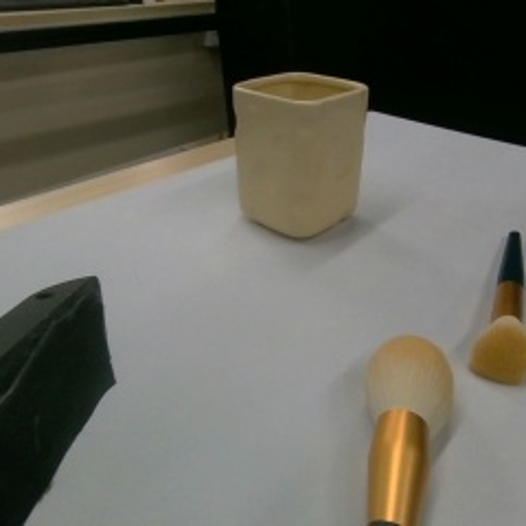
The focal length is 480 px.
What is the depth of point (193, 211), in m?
0.419
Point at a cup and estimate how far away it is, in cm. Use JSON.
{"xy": [299, 110], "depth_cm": 31.6}
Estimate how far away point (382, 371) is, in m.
0.215
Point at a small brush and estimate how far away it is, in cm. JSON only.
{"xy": [502, 351], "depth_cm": 24.8}
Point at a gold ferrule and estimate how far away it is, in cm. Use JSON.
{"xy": [399, 454], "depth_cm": 18.5}
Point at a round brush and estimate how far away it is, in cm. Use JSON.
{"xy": [408, 367], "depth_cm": 21.2}
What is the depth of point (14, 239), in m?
0.376
